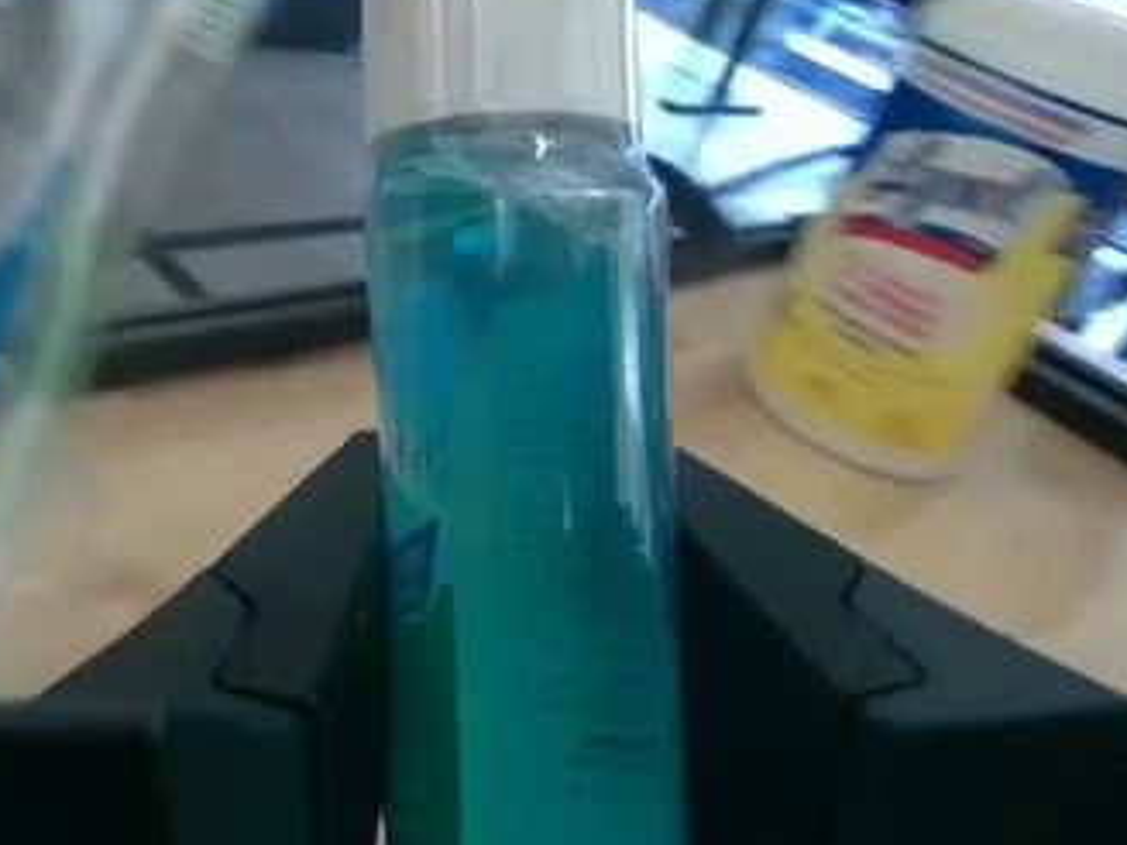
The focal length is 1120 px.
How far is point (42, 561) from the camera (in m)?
0.30
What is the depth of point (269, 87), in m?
3.56
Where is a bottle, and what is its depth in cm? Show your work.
Position in the image: (517, 204)
Endpoints: (379, 382), (664, 373)
Size in pixels = √((664 - 379)² + (382 - 373)²) = 285 px
Real size ≈ 2.1 cm
Distance = focal length · real size / size in pixels = 1120 · 2.1 / 285 = 8.3 cm
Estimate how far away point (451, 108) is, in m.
0.08
